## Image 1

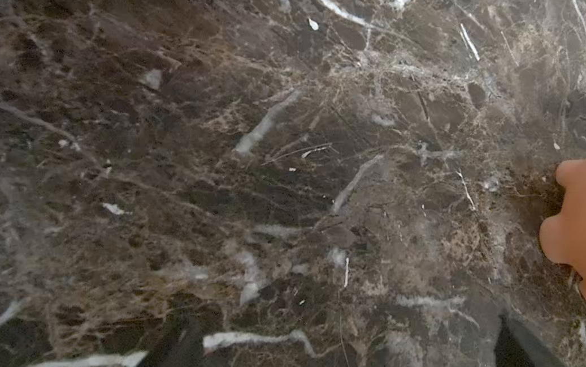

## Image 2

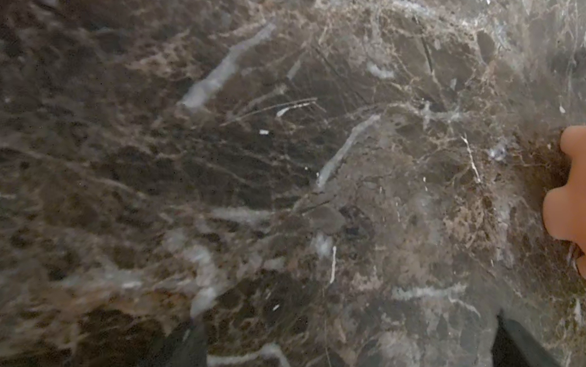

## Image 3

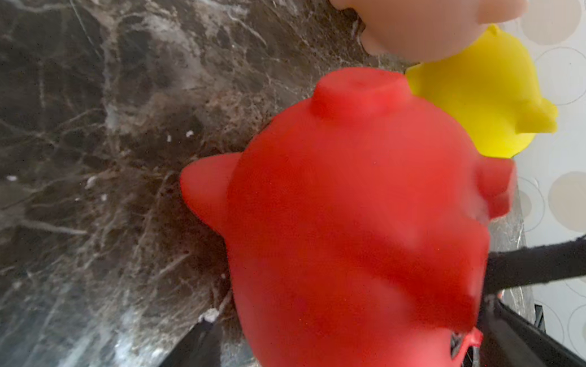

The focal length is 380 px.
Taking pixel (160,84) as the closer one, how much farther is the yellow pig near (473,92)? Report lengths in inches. Roughly 4.9 inches.
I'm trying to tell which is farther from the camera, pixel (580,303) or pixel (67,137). Pixel (580,303).
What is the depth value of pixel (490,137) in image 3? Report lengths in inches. Roughly 11.3 inches.
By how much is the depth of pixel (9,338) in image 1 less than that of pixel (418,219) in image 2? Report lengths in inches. 1.0 inches.
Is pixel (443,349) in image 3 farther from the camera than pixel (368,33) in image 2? Nope.
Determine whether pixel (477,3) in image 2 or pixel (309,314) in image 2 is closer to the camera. Pixel (309,314) in image 2.
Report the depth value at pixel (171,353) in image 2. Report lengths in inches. Roughly 3.6 inches.
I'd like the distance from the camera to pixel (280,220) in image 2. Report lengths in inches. Roughly 5.4 inches.
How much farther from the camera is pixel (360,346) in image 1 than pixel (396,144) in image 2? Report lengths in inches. 1.1 inches.
